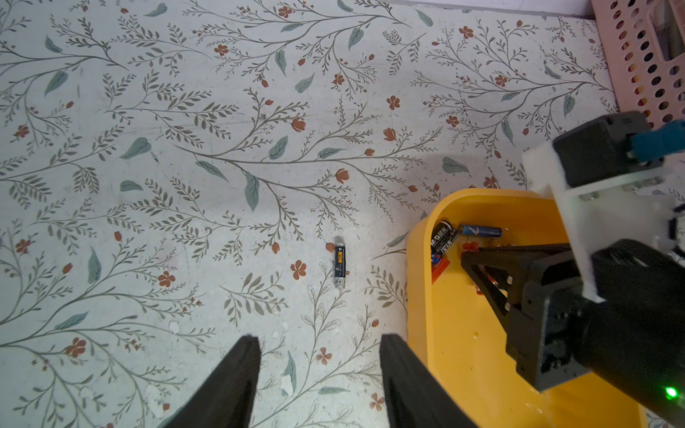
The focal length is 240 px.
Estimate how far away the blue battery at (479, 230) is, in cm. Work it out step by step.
Physical size ≈ 4.6 cm
Endpoints: (457, 229), (502, 233)
Apparent size = √((502 - 457)² + (233 - 229)²) = 45 px
Distance from the camera = focal length · physical size / apparent size = 240 · 4.6 / 45 = 24.5 cm
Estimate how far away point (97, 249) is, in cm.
23.2
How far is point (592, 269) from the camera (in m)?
0.12
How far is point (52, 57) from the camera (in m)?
0.27
